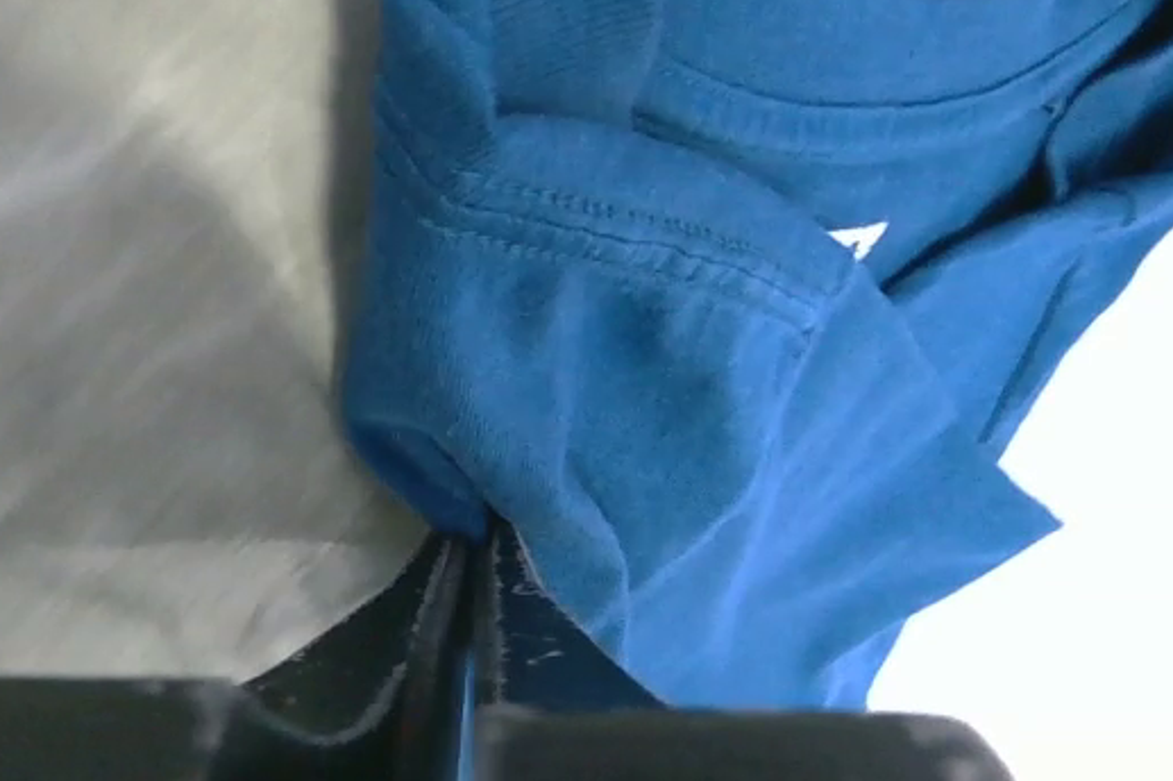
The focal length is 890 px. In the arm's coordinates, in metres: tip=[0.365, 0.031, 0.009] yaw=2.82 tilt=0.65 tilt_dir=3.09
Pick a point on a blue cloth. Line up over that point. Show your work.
Blue cloth: pixel (733, 427)
Going straight down, the gripper lands at: (471, 532)
Gap right in the picture ≈ 0.046 m
Gap up in the picture ≈ 0.010 m
Picture right, in the arm's axes = (cos(yaw), sin(yaw)) = (cos(2.82), sin(2.82)) = (-0.949, 0.316)
Picture up, in the arm's axes = (-sin(yaw), cos(yaw)) = (-0.316, -0.949)
Move = gap right × picture right + gap up × picture up = 0.046 × (-0.949, 0.316) + 0.010 × (-0.316, -0.949) = (-0.047, 0.005) m
Goal = tip + move = (0.365, 0.031) + (-0.047, 0.005) = (0.318, 0.036) m
Distance to move = √((-0.047)² + 0.005²) = 0.047 m
Lined up before the move (within 0.02 m)? 0.047 ≥ 0.02, so no
